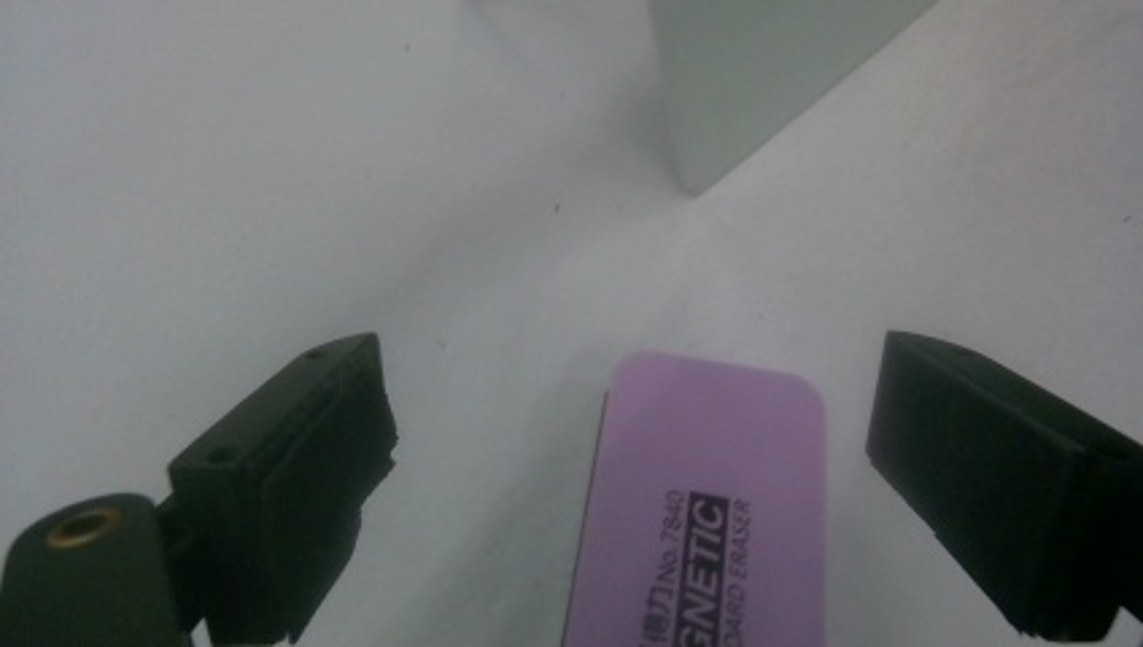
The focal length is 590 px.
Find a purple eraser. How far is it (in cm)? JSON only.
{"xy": [699, 570], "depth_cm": 12.1}
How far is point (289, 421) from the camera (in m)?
0.070
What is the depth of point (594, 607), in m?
0.118
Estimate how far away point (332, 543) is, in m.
0.076
